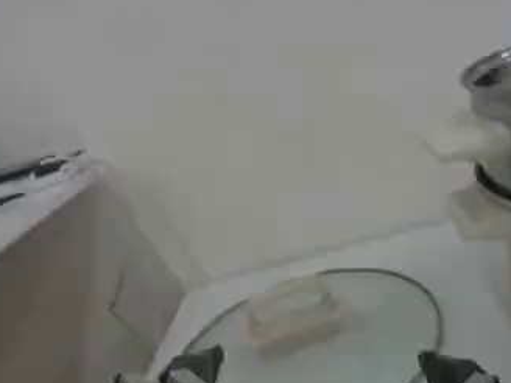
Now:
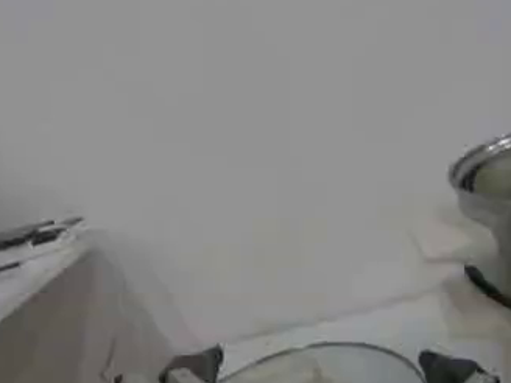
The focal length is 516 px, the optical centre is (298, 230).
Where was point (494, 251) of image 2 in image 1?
[508, 149]
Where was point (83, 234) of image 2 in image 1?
[87, 165]
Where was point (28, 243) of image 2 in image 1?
[31, 175]
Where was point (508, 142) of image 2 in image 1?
out of view
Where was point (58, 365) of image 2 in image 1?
[68, 299]
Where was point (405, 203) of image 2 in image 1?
[412, 127]
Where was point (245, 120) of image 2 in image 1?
[246, 44]
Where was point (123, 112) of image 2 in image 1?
[121, 38]
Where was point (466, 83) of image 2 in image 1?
out of view
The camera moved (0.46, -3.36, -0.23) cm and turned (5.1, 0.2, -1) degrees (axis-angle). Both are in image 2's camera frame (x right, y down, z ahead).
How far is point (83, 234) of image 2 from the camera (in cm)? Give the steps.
Match in image 1: (87, 165)
Lens distortion: small
Without the rotation = (87, 165) rotated by (-5.1, -0.2, 1) degrees = (87, 208)
Parallax in y = 208 − 234 = -26 px
Pixels from centre = 208 − 230 = -22 px
Depth = (focal length × move down − pixels from centre × move ahead) / parallax = (516 × (-3.36) − (-22) × (-0.23)) / (-26) = (-1733.76 − 5.06) / (-26) = -1738.82 / (-26) = 66.9 cm
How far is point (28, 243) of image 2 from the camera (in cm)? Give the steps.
Match in image 1: (31, 175)
Lens distortion: small
Without the rotation = (31, 175) rotated by (-5.1, -0.2, 1) degrees = (31, 216)
Parallax in y = 216 − 243 = -27 px
Pixels from centre = 216 − 230 = -14 px
Depth = (focal length × move down − pixels from centre × move ahead) / parallax = (516 × (-3.36) − (-14) × (-0.23)) / (-27) = (-1733.76 − 3.22) / (-27) = -1736.98 / (-27) = 64.3 cm
